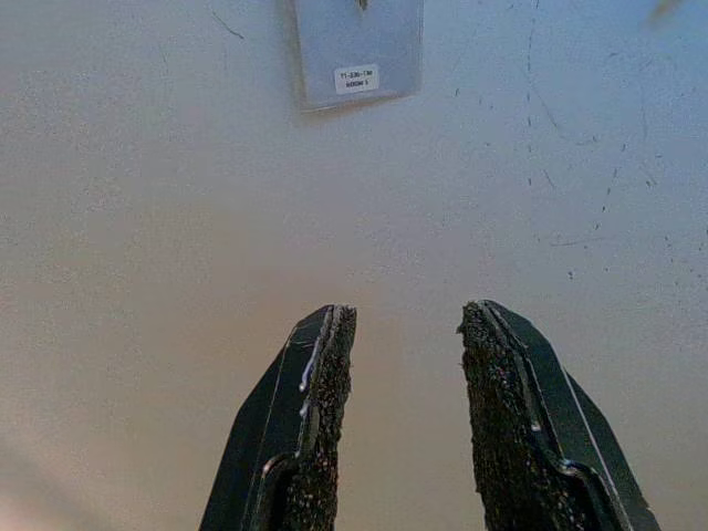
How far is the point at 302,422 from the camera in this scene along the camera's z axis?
72 mm

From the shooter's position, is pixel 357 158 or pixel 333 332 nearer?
pixel 333 332

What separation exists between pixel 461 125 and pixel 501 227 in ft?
0.20

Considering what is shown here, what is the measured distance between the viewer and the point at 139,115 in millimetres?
216

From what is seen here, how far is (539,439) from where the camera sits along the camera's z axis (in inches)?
2.73

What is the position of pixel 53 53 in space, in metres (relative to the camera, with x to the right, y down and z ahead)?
(-0.136, -0.095, 0.200)

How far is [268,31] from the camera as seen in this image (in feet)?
0.62

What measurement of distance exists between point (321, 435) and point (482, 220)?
0.607ft

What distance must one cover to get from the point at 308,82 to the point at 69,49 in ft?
0.35

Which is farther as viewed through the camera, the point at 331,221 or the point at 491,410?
the point at 331,221

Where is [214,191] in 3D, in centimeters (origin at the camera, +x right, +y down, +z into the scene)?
(-7.7, -4.0, 24.0)

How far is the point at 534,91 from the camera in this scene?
0.20 meters

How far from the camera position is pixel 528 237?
9.64 inches

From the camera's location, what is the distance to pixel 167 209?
0.25m

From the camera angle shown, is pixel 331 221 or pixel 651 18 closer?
pixel 651 18

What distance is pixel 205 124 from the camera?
0.22 meters

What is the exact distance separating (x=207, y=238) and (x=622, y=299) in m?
0.25

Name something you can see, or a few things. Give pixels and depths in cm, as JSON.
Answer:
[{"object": "badge holder", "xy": [356, 50], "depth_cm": 19.0}]
